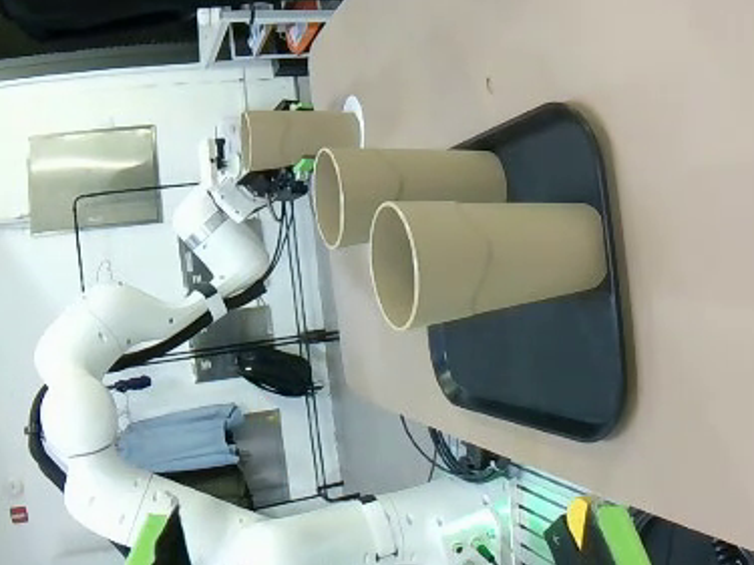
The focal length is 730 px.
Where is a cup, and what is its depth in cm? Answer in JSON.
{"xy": [354, 181], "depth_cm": 57.0}
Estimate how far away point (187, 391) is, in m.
4.221
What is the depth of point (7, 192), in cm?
392.5
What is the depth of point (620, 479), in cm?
52.9
